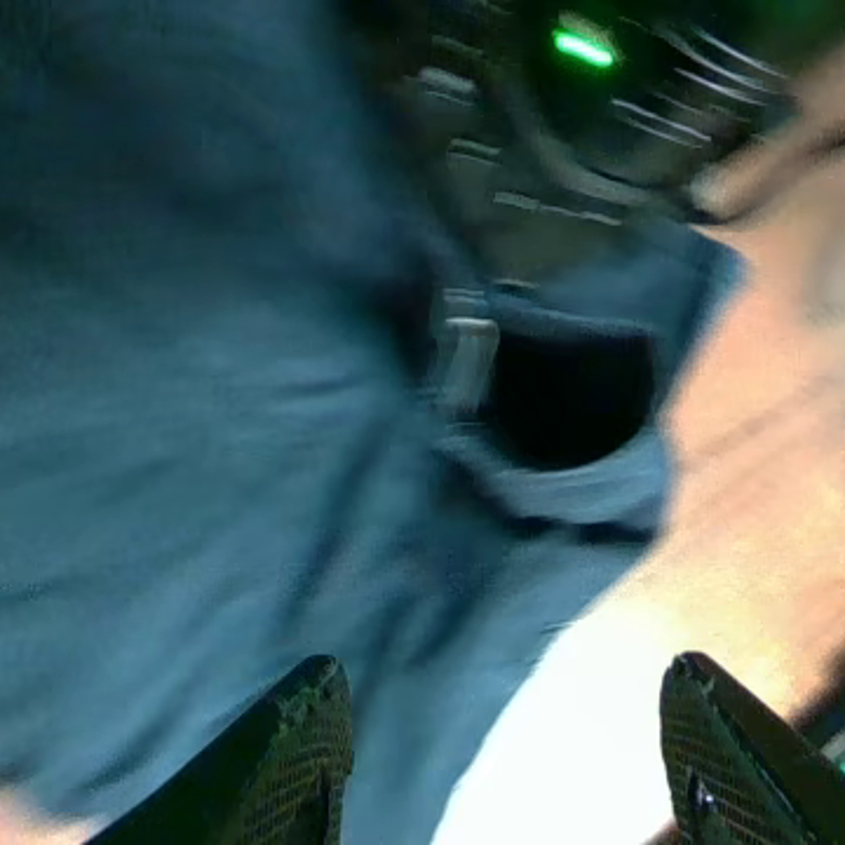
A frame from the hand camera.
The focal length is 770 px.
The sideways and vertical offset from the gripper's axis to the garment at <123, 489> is 123mm to the left and 53mm down.
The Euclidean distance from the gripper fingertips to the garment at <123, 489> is 192mm.
